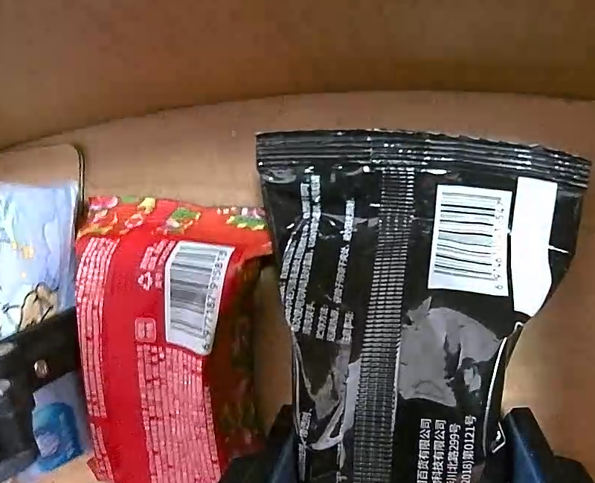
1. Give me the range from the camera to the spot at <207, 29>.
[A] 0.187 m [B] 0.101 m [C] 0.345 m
B
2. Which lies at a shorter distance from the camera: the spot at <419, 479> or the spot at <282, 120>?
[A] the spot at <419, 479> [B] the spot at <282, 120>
A
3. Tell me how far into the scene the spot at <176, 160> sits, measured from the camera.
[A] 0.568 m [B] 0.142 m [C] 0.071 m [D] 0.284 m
B
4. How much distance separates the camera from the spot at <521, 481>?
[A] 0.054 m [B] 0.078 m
B
